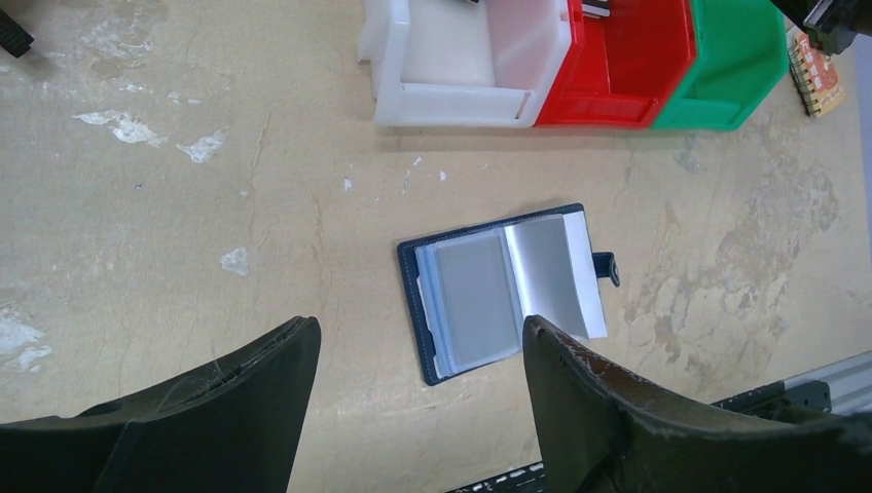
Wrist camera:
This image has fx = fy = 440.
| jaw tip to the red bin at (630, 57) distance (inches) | 13.3 |
